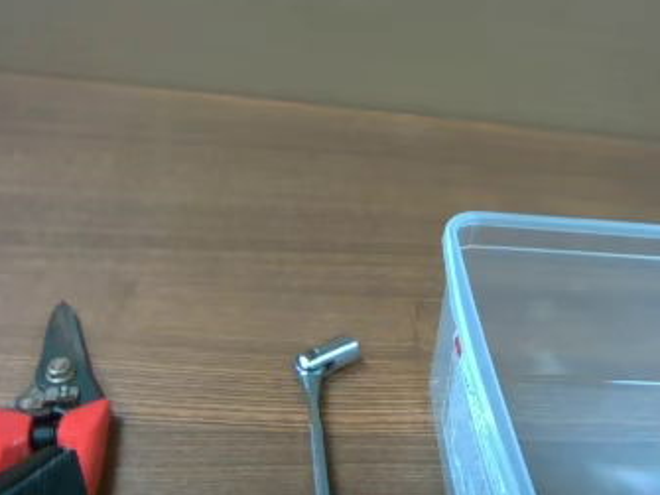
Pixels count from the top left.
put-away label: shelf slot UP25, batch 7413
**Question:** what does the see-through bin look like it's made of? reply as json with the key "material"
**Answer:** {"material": "plastic"}

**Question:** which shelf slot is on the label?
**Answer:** UP25

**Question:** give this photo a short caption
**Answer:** hand tools and a bin on a tabletop

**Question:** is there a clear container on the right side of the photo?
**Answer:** yes, there is

**Question:** Ranking point (659, 16) and the wrench @ (324, 492) by distance from the camera, which comes out farther?
**Answer:** Point (659, 16).

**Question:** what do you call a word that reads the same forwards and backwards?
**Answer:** a palindrome

